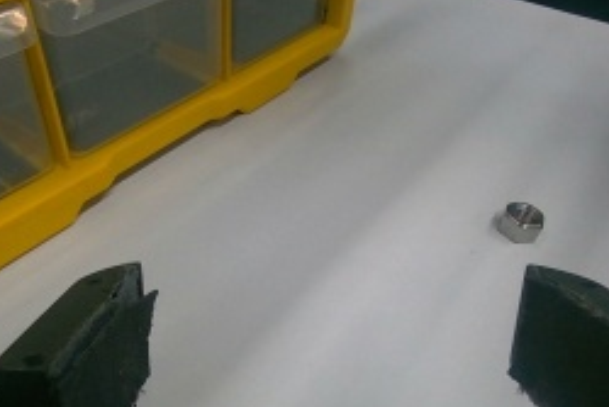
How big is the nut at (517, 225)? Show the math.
True size ≈ 2.2 cm
Endpoints: (517, 203), (517, 242)
Size in the image = 242 − 203 = 39 px
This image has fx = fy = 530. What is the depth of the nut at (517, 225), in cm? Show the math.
Distance from the camera = focal length × true size ÷ size in the image = 530 × 2.2 ÷ 39 = 29.9 cm
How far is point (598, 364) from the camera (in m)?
0.067
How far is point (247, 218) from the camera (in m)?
0.289
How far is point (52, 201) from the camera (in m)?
0.257
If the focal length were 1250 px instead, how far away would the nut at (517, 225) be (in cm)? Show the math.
Distance from the camera = focal length × true size ÷ size in the image = 1250 × 2.2 ÷ 39 = 70.5 cm
